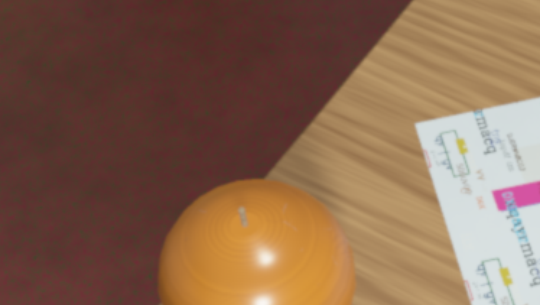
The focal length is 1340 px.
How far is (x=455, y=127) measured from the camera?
2.174ft

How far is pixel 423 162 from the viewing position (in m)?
0.652

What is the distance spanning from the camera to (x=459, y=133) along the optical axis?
0.660m

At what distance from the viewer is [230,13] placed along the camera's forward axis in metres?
2.079
